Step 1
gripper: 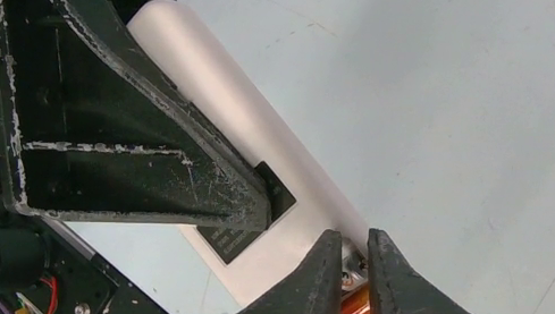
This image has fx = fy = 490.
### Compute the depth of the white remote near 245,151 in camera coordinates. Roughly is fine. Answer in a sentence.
The image puts the white remote near 245,151 at a depth of 157 mm.

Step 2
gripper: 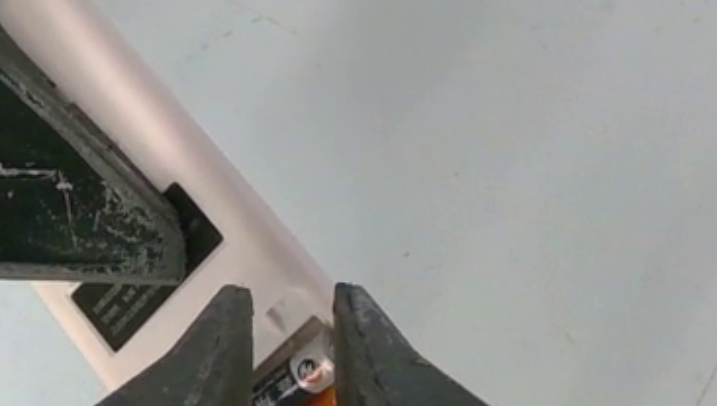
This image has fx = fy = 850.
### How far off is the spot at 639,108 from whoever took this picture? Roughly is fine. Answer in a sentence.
Along the camera's viewing axis, the spot at 639,108 is 434 mm out.

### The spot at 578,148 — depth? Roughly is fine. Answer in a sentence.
In camera coordinates, the spot at 578,148 has a depth of 437 mm.

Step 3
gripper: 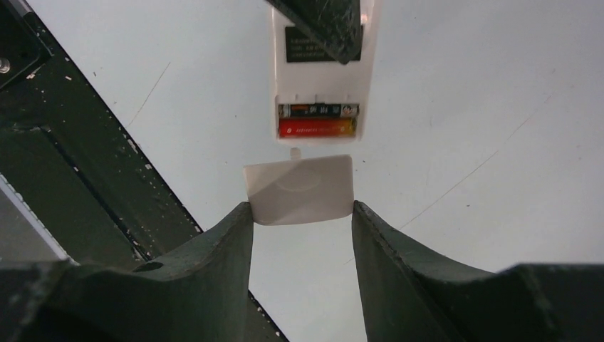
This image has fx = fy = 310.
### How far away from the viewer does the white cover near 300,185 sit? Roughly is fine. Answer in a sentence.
The white cover near 300,185 appears at a camera distance of 146 mm.

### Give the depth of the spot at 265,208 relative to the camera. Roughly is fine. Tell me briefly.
The depth of the spot at 265,208 is 147 mm.

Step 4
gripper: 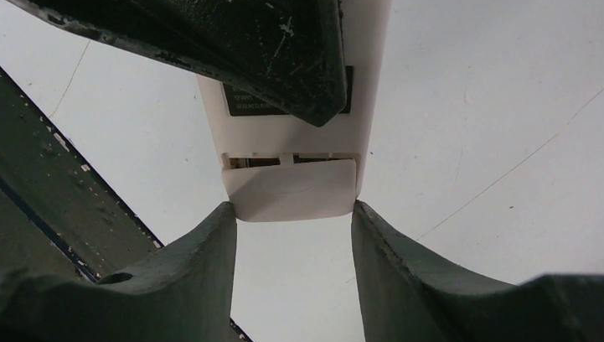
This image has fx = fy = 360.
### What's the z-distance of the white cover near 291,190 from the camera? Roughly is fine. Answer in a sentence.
The range from the camera to the white cover near 291,190 is 136 mm.

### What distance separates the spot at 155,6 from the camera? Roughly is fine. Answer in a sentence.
The distance between the lens and the spot at 155,6 is 73 mm.

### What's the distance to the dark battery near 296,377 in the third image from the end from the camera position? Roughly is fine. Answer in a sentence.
The image puts the dark battery near 296,377 in the third image from the end at a depth of 170 mm.

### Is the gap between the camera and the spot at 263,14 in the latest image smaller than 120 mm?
Yes

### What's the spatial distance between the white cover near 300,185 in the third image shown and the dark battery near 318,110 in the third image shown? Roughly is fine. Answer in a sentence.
The white cover near 300,185 in the third image shown and the dark battery near 318,110 in the third image shown are 46 mm apart.

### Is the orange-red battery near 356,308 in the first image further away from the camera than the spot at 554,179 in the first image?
No

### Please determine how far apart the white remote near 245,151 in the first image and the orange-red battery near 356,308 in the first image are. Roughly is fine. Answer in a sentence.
The straight-line distance between the white remote near 245,151 in the first image and the orange-red battery near 356,308 in the first image is 62 mm.

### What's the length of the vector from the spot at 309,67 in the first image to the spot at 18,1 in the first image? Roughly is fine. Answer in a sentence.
Between the spot at 309,67 in the first image and the spot at 18,1 in the first image, the distance is 323 mm.

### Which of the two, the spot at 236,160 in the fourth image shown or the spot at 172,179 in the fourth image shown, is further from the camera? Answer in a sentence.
For the spot at 236,160 in the fourth image shown versus the spot at 172,179 in the fourth image shown, the deeper object is the spot at 172,179 in the fourth image shown.

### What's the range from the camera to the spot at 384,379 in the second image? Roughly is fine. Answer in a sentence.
The estimated depth of the spot at 384,379 in the second image from the camera is 98 mm.

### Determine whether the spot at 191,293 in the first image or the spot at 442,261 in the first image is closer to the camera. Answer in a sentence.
Checking the spot at 191,293 in the first image against the spot at 442,261 in the first image, the one with less depth is the spot at 442,261 in the first image.

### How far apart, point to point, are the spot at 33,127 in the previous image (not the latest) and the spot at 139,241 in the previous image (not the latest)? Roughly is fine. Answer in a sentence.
Measured point to point, the spot at 33,127 in the previous image (not the latest) and the spot at 139,241 in the previous image (not the latest) are 146 mm apart.

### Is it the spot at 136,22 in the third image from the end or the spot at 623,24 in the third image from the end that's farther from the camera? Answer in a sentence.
Comparing how far the spot at 136,22 in the third image from the end and the spot at 623,24 in the third image from the end are from the camera, the farther is the spot at 136,22 in the third image from the end.

